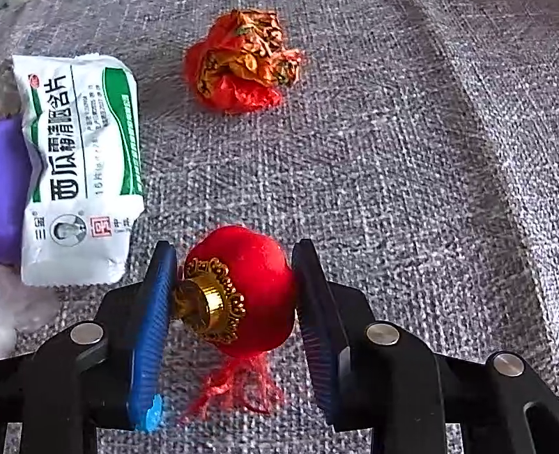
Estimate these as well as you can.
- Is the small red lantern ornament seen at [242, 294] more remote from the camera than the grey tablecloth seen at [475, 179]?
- No
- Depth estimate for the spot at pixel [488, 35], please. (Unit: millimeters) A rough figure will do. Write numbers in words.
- Two hundred sixteen millimetres
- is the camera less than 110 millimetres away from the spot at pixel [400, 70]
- No
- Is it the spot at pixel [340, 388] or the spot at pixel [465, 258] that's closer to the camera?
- The spot at pixel [340, 388]
